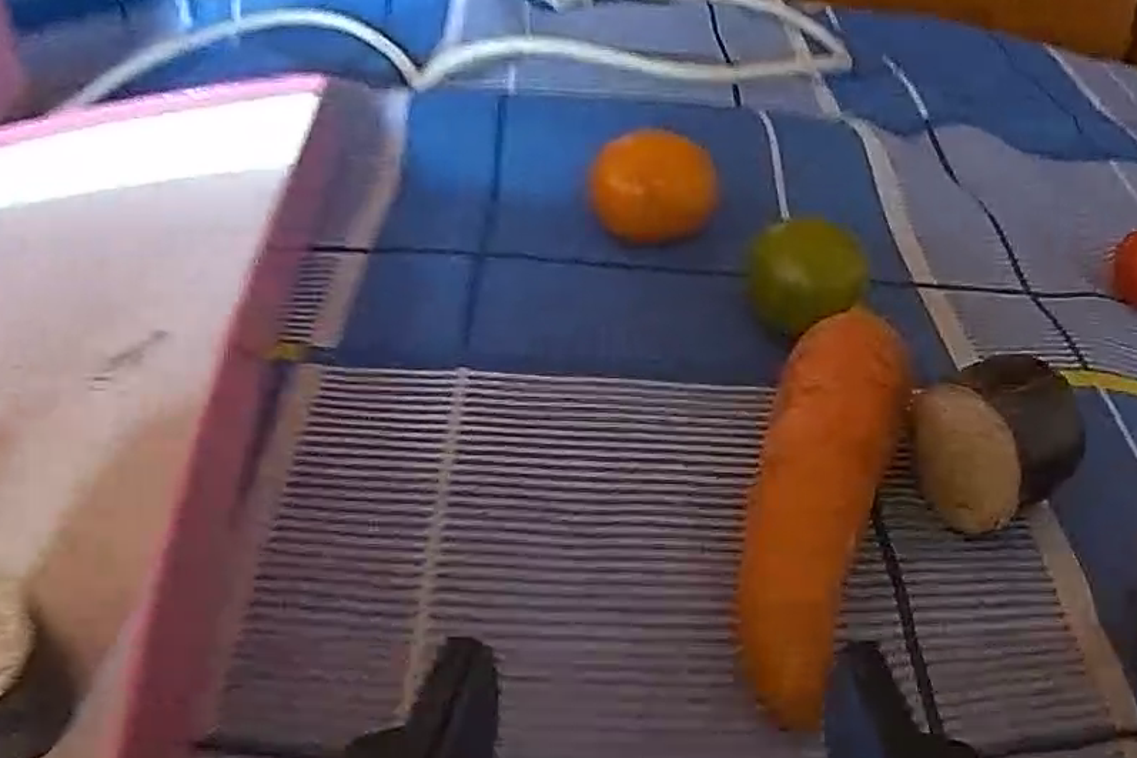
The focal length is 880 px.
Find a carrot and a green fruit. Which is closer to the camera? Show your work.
Carrot: pixel (843, 391), depth ≈ 17.9 cm
Green fruit: pixel (803, 269), depth ≈ 21.8 cm
Depths: 17.9 < 21.8
Closer to the camera: carrot
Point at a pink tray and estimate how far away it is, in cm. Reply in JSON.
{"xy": [19, 366], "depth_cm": 19.3}
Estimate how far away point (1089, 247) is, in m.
0.29
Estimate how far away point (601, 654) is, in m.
0.15
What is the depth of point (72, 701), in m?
0.13
